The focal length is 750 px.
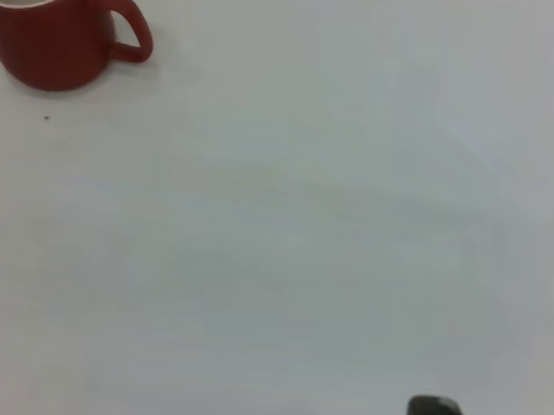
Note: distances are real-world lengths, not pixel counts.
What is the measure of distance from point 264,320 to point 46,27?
25.9 centimetres

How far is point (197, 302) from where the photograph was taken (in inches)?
19.81

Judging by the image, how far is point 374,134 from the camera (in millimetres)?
573

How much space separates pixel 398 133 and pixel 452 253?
0.108 m

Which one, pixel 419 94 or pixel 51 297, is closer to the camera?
pixel 51 297

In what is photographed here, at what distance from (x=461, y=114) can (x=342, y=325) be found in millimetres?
198

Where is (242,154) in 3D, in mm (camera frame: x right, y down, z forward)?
(-26, -40, 567)

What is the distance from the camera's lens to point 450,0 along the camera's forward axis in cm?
64.3

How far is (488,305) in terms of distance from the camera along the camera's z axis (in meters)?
0.496

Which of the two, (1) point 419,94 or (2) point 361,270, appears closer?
(2) point 361,270

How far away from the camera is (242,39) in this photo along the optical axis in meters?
0.628

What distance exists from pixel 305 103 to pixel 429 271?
169 mm

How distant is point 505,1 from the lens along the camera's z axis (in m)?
0.641

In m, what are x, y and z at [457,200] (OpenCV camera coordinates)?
(0.129, -0.005, 0.540)

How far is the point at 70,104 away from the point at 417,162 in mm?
271

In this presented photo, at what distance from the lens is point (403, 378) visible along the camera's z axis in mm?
471

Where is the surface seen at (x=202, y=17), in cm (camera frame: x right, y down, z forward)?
(-6.2, -15.8, 64.1)

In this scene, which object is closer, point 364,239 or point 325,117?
point 364,239

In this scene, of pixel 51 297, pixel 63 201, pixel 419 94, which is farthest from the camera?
pixel 419 94

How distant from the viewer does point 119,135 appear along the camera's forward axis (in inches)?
22.80

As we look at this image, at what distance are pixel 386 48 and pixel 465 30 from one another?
68 millimetres

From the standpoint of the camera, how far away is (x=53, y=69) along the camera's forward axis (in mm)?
580

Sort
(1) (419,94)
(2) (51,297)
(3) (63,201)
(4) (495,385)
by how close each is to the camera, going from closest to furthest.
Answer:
(4) (495,385) → (2) (51,297) → (3) (63,201) → (1) (419,94)
